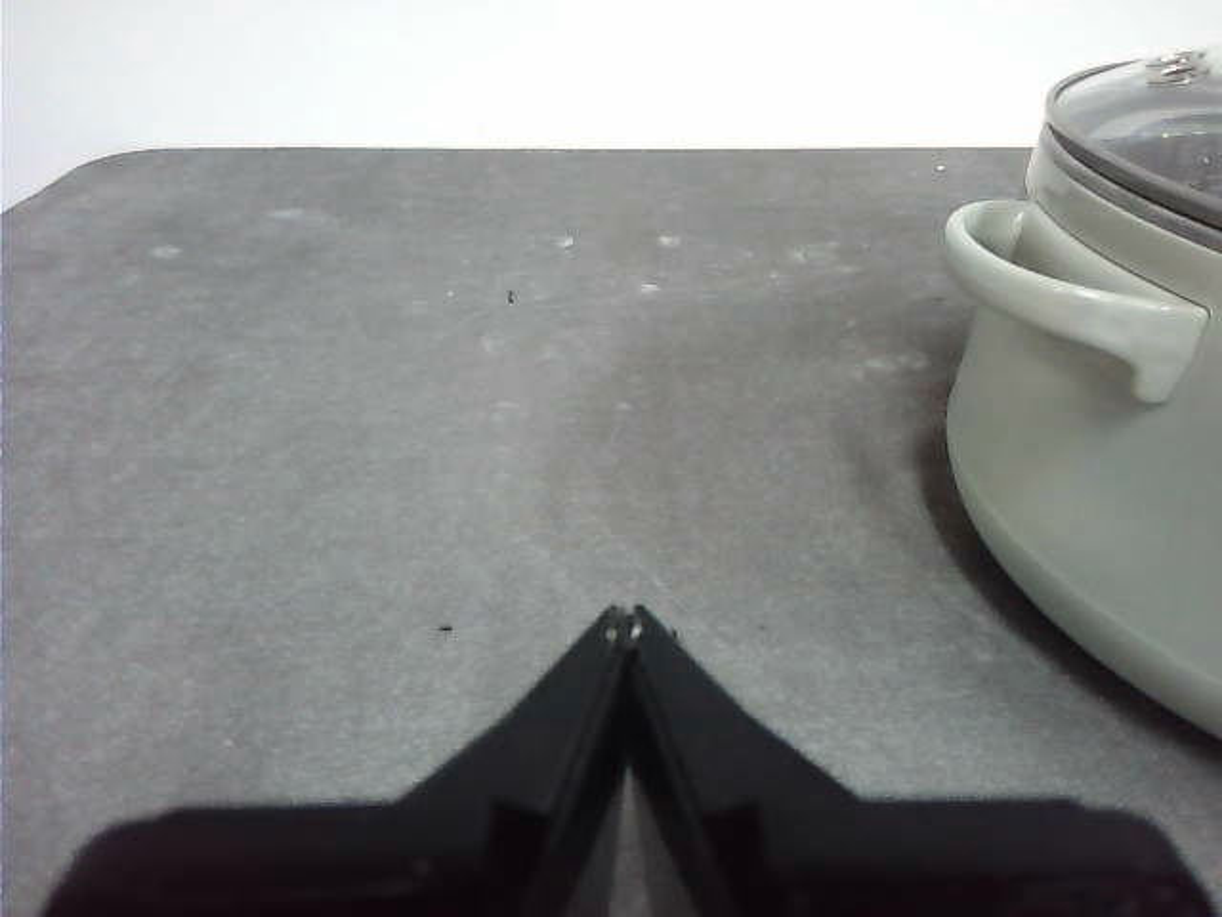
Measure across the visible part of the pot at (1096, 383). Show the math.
True size ~ 17.8 cm
Edge pixels: (1082, 71), (1082, 646)
Apparent size = 646 - 71 = 575 px
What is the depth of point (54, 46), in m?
0.657
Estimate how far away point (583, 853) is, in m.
0.094
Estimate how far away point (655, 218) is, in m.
0.579
